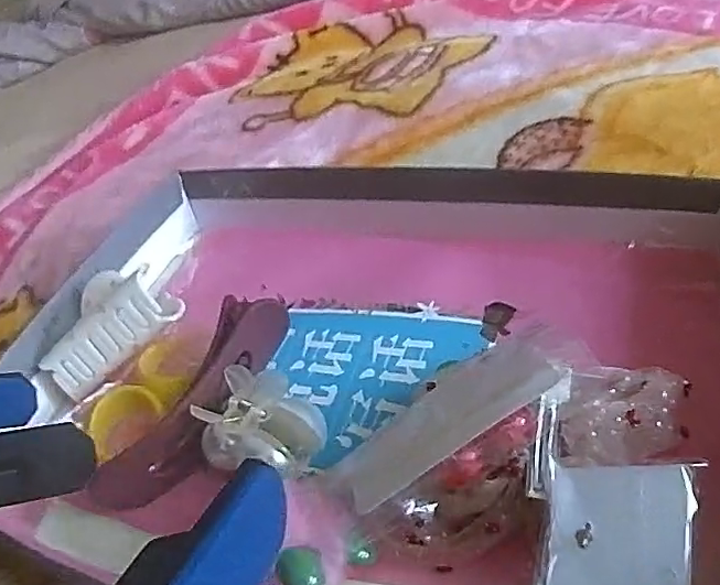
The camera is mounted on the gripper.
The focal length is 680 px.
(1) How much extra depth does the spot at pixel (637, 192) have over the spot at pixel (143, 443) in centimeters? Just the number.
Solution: 5.1
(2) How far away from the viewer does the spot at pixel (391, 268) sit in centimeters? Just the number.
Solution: 32.5
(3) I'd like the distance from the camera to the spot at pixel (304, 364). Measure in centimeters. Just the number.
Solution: 28.5
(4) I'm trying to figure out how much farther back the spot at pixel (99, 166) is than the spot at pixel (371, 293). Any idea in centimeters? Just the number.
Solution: 19.0
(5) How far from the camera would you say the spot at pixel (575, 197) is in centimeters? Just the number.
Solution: 29.9
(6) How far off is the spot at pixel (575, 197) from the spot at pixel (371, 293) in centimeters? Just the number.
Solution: 10.4
